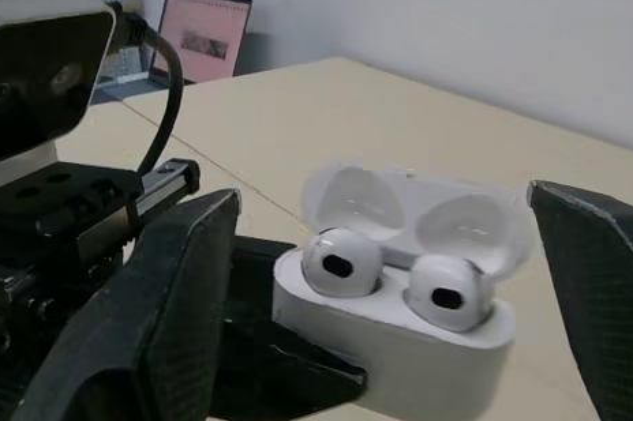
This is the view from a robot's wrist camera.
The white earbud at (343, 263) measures 0.018m across.
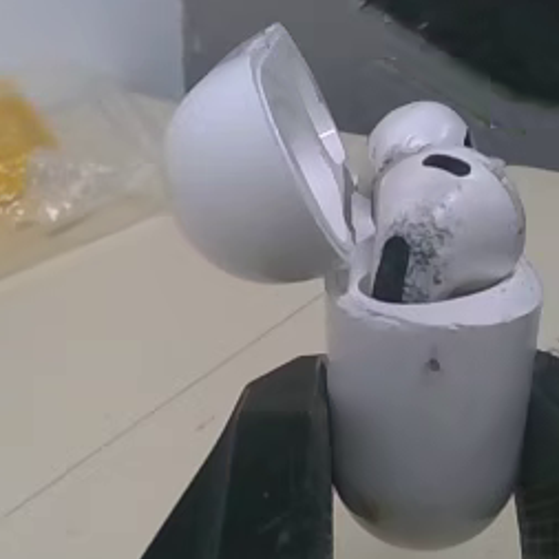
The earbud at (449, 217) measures 0.013m across.
